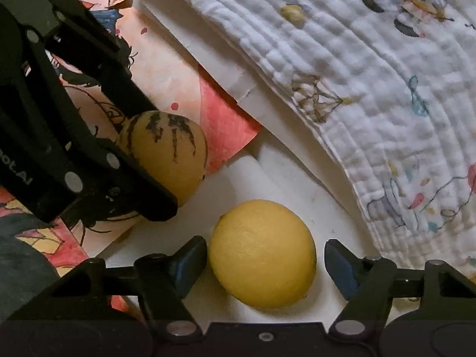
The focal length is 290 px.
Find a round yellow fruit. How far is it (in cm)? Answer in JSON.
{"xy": [261, 248], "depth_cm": 13.4}
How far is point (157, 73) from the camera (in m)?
0.219
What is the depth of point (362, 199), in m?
0.168
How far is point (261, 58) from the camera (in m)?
0.166
